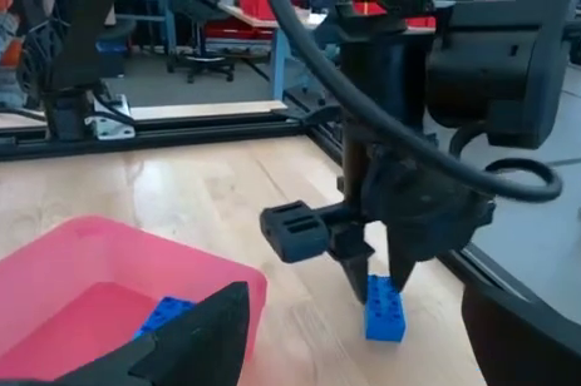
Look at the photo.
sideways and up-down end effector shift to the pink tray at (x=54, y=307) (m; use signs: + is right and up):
[-0.229, -0.123]
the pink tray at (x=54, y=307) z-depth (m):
0.334
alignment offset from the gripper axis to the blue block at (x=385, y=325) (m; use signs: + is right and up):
[0.047, -0.141]
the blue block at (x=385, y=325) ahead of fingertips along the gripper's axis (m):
0.196
